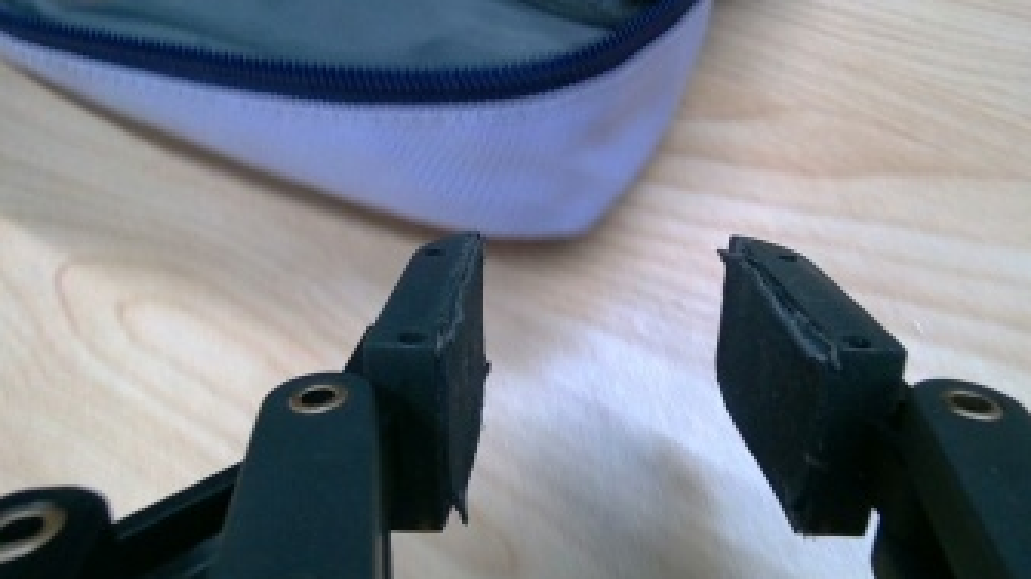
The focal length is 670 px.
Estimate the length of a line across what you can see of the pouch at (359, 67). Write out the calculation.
Real size ≈ 15.0 cm
Endpoints: (20, 67), (690, 67)
Size in pixels = 690 − 20 = 670 px
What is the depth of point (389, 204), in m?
0.136
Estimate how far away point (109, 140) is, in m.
0.179
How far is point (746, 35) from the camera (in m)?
0.194
